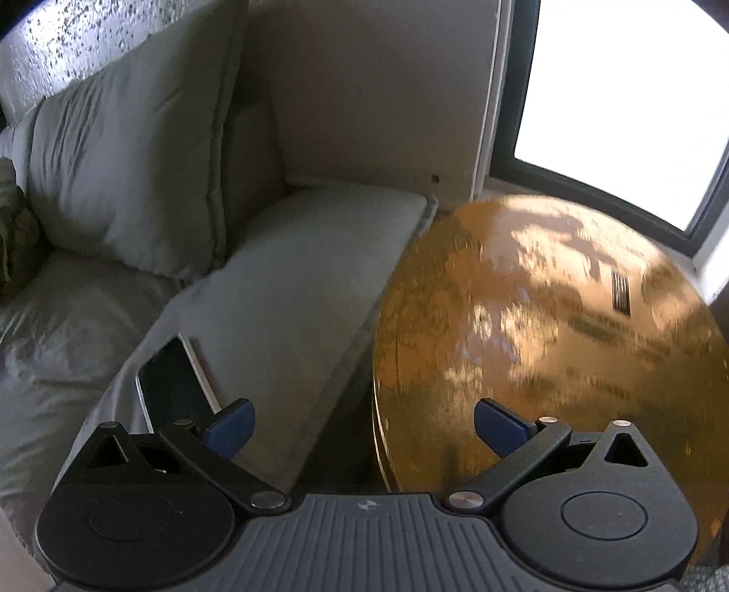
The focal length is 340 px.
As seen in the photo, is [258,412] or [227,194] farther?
[227,194]

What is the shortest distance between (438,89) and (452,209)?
204 millimetres

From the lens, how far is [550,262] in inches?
10.00

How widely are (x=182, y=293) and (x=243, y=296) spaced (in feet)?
0.442

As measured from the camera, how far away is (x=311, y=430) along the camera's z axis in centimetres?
28.8

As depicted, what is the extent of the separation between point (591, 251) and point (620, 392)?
0.451 feet

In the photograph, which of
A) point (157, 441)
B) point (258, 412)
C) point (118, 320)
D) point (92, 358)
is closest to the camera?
point (157, 441)

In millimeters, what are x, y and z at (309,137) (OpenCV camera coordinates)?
(-107, -316, 521)

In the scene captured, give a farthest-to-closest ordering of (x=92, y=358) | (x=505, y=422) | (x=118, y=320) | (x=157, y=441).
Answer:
(x=118, y=320)
(x=92, y=358)
(x=505, y=422)
(x=157, y=441)

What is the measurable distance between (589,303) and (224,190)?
19.56 inches

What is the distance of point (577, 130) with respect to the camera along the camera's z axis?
1.465 ft

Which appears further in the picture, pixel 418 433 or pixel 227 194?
pixel 227 194

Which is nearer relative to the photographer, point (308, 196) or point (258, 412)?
point (258, 412)

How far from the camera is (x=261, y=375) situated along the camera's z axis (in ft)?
0.993

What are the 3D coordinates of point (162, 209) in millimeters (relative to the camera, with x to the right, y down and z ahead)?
(-294, -155, 394)

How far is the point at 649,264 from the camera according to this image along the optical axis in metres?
0.255

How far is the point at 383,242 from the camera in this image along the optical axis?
398mm

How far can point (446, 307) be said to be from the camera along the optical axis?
0.234 metres

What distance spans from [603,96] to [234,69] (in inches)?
22.96

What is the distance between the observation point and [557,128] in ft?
1.519

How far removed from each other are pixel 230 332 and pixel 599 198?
64.0cm

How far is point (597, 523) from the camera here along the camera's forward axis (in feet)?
0.146

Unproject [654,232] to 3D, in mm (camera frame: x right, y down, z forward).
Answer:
(555, -170, 475)
